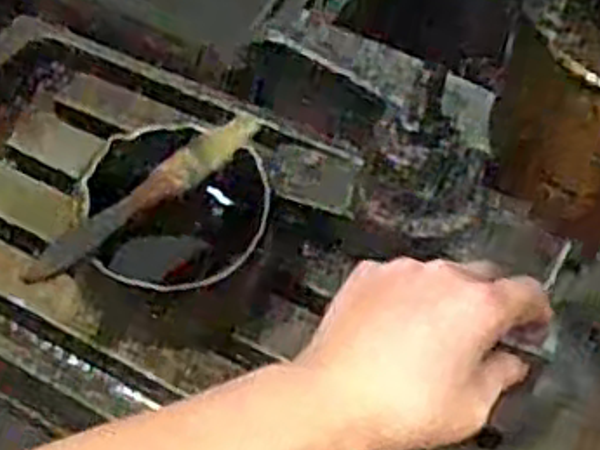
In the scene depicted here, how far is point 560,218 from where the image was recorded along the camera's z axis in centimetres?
53.4

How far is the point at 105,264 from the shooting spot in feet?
1.711

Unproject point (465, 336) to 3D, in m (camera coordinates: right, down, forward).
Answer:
(0.065, 0.045, 0.433)

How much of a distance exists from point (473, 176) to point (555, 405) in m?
0.116

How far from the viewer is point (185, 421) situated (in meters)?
0.381

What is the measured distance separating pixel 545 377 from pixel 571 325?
2.9cm

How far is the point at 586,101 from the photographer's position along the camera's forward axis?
0.526 metres

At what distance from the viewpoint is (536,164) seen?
0.533 m

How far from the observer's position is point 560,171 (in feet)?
1.749

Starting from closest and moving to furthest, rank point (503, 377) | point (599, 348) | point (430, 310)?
point (430, 310) → point (503, 377) → point (599, 348)

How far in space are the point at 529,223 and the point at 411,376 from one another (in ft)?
0.471

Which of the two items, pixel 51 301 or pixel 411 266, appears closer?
pixel 411 266

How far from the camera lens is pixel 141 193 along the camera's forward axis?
52.9 cm

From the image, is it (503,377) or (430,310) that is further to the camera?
(503,377)

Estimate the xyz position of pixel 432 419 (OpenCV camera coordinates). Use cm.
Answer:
(5.2, 7.9, 43.5)

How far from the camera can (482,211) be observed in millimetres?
536

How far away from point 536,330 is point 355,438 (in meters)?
0.106

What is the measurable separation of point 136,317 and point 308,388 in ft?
0.499

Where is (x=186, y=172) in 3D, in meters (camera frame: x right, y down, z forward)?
(-0.059, -0.027, 0.539)

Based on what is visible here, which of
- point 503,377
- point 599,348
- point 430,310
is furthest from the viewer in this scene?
point 599,348

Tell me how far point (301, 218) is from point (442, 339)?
0.166 m

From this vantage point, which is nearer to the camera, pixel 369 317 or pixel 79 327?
pixel 369 317

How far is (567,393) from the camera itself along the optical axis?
52.0 cm
